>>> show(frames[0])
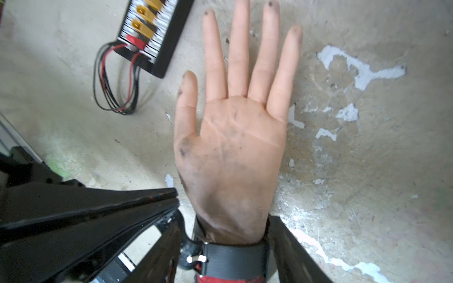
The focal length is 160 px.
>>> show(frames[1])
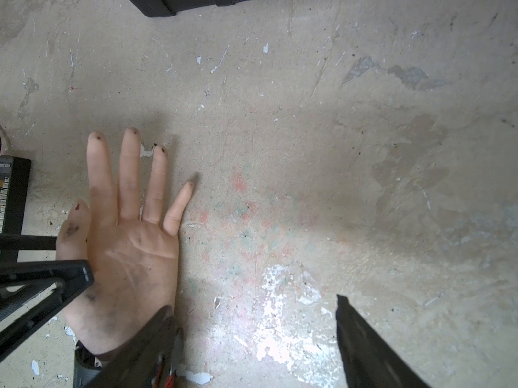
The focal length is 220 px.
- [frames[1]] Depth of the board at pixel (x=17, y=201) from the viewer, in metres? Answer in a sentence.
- The estimated depth of the board at pixel (x=17, y=201) from the camera is 0.283 meters.
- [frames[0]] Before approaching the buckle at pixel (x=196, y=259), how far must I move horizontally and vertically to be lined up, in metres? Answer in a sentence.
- Before approaching the buckle at pixel (x=196, y=259), the arm must first move 0.021 meters left and 0.030 meters down.
